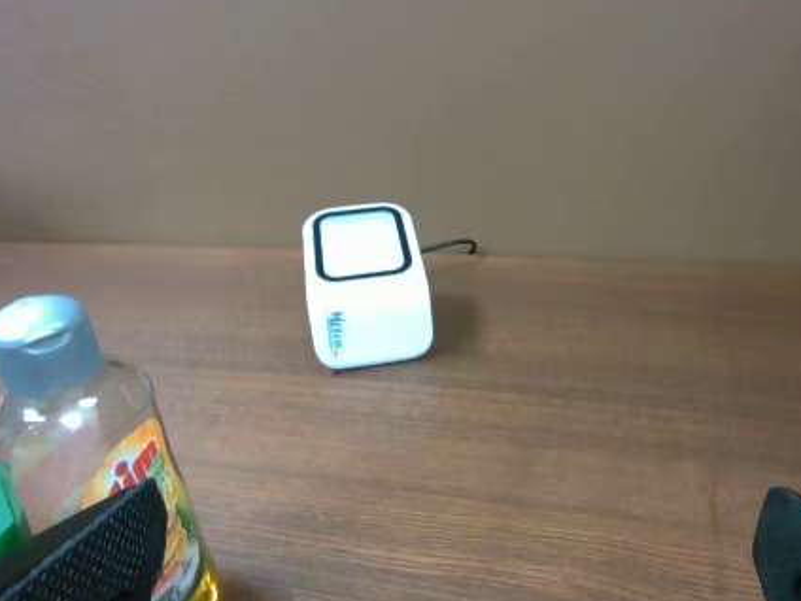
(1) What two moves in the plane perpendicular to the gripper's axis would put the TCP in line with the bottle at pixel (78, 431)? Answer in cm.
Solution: Left: 13.5 cm, then down: 6.2 cm.
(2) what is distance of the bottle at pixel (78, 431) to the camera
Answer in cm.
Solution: 21.4 cm.
